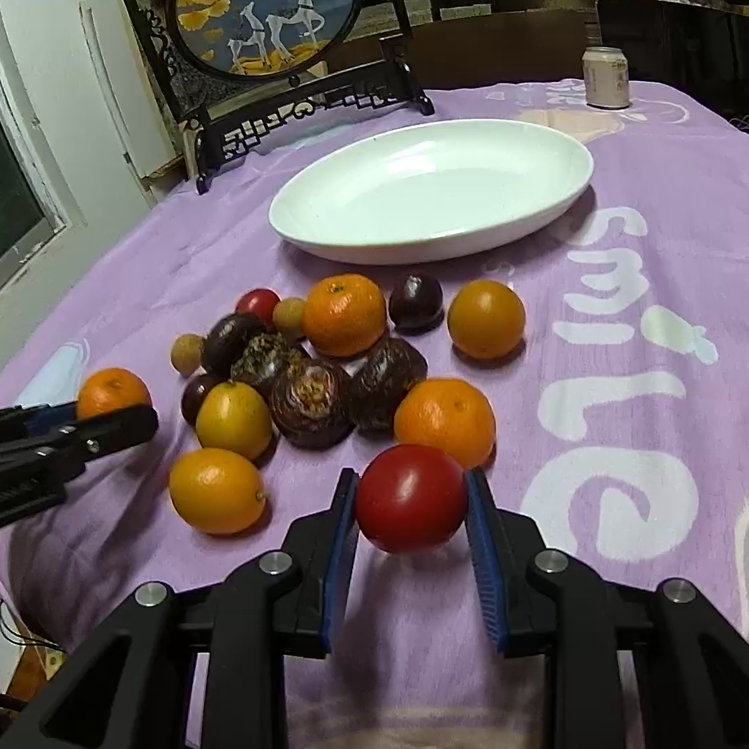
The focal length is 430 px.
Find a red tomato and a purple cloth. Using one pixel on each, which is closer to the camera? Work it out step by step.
Red tomato: pixel (411, 495), depth: about 10.3 cm
Purple cloth: pixel (726, 403), depth: about 14.8 cm
Compare the depths: 10.3 < 14.8
Closer: red tomato
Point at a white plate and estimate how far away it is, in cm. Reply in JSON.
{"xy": [442, 188], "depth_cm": 33.5}
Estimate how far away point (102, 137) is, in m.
1.026
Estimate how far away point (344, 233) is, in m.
0.311
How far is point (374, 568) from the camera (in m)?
0.138
